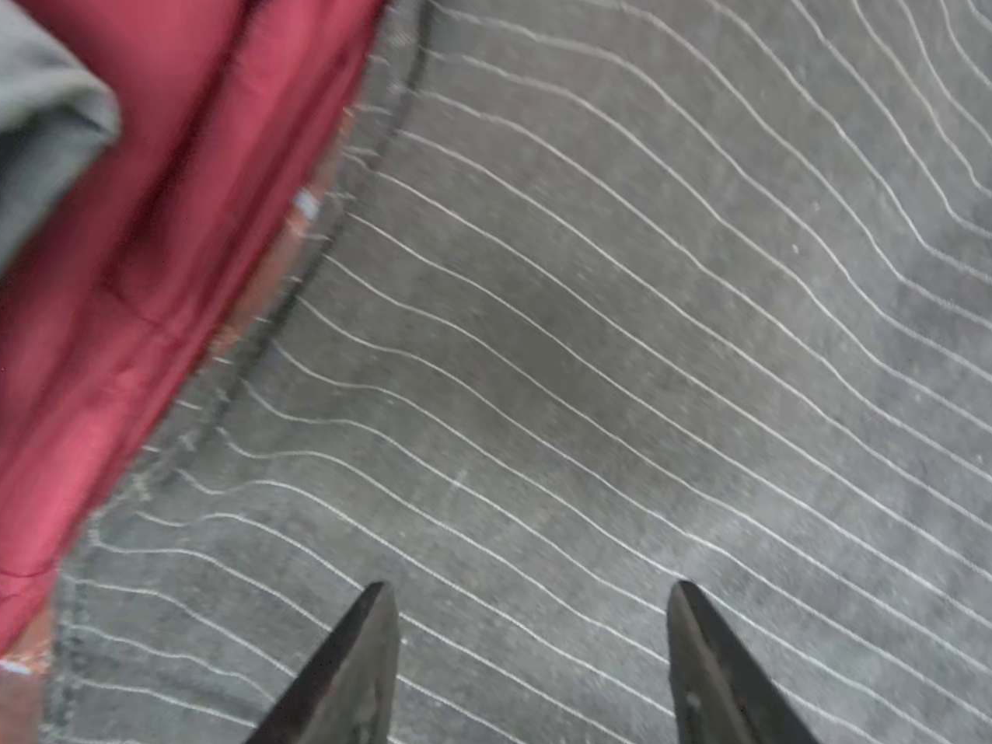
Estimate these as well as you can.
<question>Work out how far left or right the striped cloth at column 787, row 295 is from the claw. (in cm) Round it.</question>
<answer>right 7</answer>
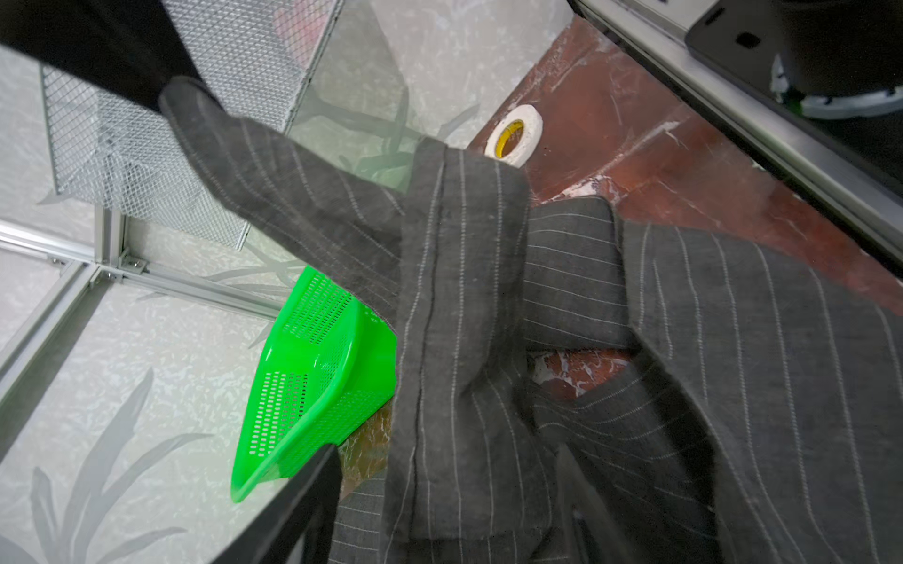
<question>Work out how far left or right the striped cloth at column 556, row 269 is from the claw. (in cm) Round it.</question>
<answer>right 7</answer>
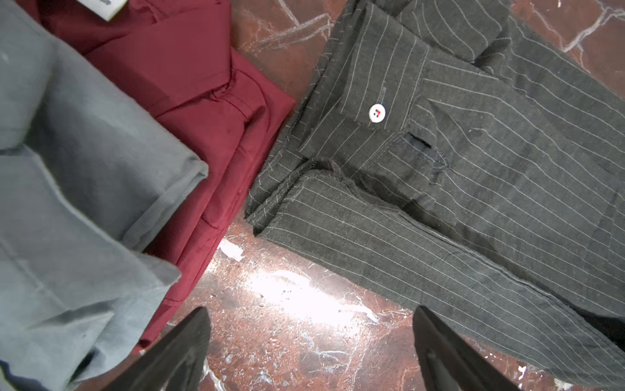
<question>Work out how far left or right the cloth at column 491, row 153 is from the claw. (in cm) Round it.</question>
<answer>right 16</answer>
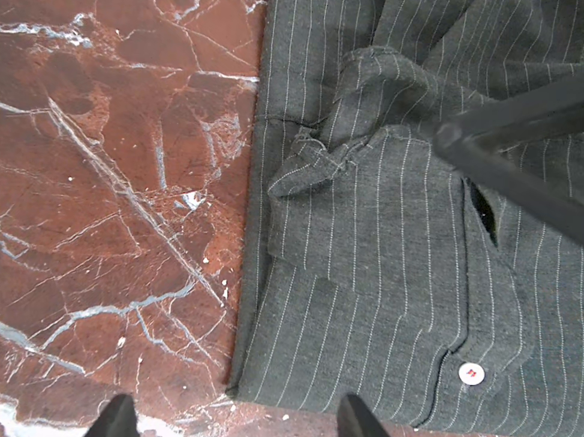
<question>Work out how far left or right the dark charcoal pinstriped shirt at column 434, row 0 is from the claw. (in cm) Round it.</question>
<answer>right 13</answer>
